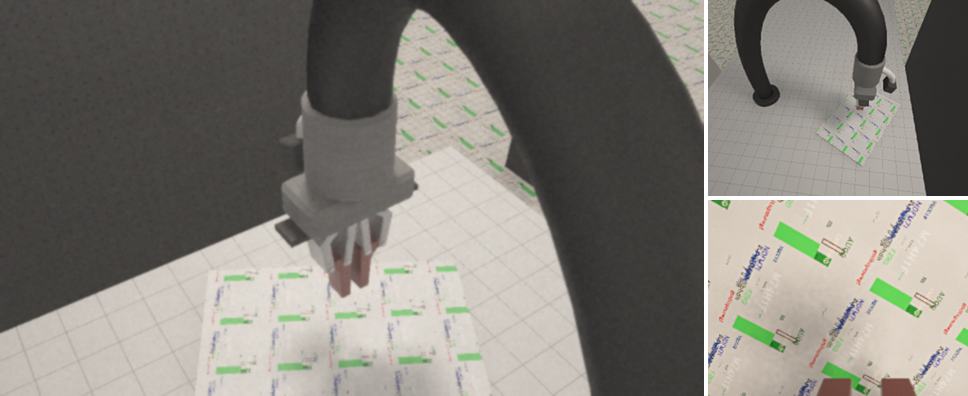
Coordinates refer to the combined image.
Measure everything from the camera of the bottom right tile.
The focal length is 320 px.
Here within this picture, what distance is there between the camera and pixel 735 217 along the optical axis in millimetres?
157

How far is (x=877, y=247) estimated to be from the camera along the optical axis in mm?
155

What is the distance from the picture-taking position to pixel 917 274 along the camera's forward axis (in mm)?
156

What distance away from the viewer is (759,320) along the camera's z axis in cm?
16.8

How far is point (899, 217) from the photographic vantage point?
15.1 cm

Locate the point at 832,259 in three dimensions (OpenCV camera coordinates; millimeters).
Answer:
(-2, -18, 158)

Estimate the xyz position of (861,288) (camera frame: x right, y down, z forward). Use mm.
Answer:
(12, -4, 160)

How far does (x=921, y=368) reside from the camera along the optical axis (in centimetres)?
16.8

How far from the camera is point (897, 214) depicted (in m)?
0.151

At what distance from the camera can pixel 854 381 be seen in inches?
6.78

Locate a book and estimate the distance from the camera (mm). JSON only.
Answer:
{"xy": [850, 283], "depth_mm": 160}
